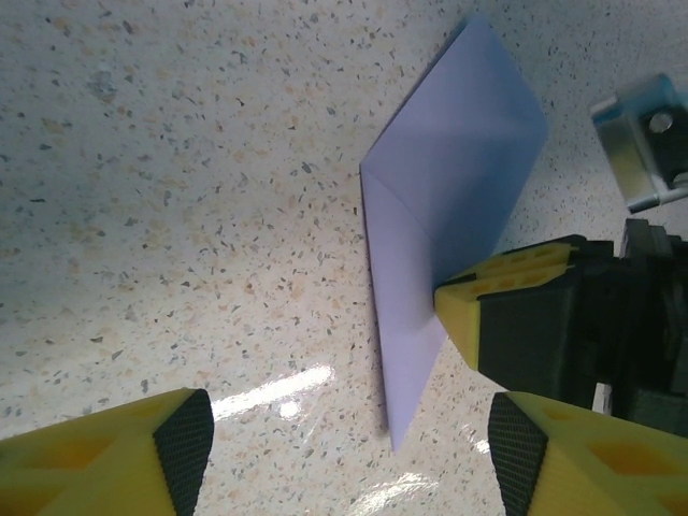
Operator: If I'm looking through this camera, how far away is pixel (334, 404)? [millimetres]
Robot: 184 mm
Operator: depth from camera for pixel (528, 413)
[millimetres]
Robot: 76 mm
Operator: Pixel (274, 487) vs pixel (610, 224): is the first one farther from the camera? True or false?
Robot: false
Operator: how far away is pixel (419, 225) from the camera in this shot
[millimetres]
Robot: 205 mm
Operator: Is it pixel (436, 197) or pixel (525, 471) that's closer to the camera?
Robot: pixel (525, 471)
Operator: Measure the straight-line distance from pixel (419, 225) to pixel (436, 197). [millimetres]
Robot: 18 mm
